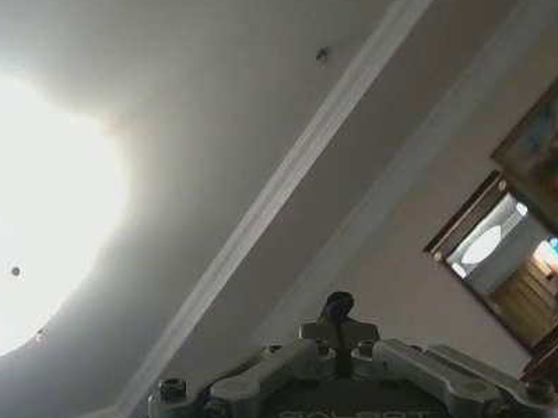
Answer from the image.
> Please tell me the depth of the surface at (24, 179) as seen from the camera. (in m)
2.19
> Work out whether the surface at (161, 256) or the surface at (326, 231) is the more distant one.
surface at (326, 231)
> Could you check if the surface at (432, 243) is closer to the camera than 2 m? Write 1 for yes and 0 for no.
0
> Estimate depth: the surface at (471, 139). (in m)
3.59
